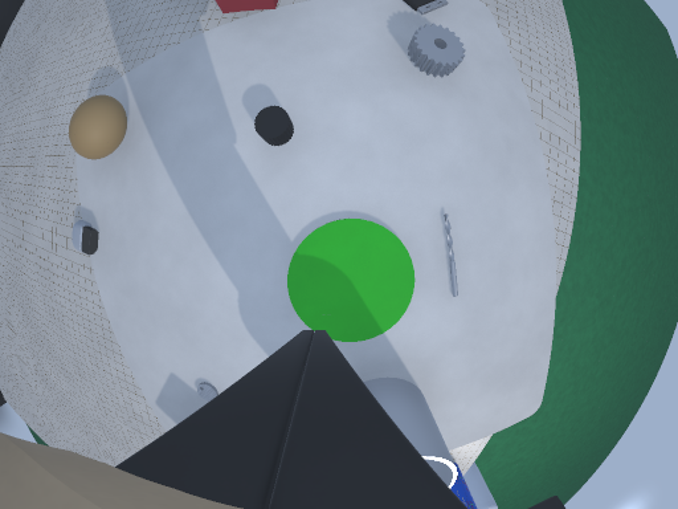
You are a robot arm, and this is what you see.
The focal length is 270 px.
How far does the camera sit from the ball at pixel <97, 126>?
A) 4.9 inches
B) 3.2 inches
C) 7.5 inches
A) 4.9 inches
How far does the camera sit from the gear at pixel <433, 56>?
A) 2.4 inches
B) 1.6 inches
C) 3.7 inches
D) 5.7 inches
D) 5.7 inches
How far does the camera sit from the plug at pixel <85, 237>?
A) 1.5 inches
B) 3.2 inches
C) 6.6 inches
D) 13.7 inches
C) 6.6 inches
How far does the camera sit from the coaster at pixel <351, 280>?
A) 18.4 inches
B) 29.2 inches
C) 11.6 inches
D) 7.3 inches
D) 7.3 inches
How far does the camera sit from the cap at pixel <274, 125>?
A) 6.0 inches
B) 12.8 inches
A) 6.0 inches
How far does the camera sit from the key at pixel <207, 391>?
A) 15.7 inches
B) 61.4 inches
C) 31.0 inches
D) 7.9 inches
D) 7.9 inches
